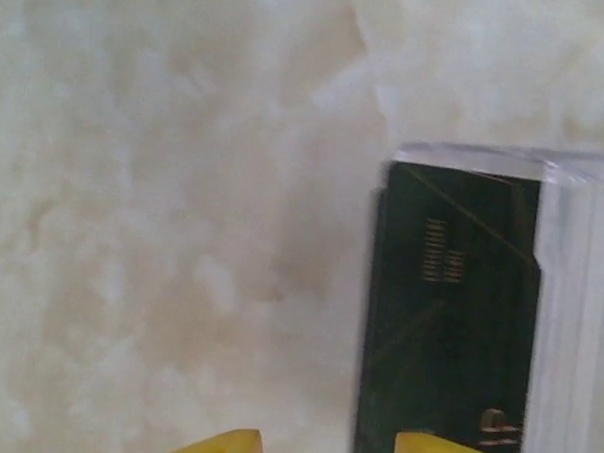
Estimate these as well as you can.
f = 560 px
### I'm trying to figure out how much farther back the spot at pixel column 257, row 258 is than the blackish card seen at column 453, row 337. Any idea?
That's about 9.1 centimeters.

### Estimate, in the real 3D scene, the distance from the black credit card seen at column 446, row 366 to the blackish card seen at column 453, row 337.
Just about 0.7 centimeters.

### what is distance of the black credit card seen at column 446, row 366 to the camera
Around 12.8 centimeters.

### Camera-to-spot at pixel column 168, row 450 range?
About 23.5 centimeters from the camera.

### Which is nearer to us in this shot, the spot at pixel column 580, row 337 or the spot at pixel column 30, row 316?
It looks like the spot at pixel column 580, row 337 is nearer.

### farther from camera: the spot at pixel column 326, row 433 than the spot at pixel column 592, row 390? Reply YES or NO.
YES

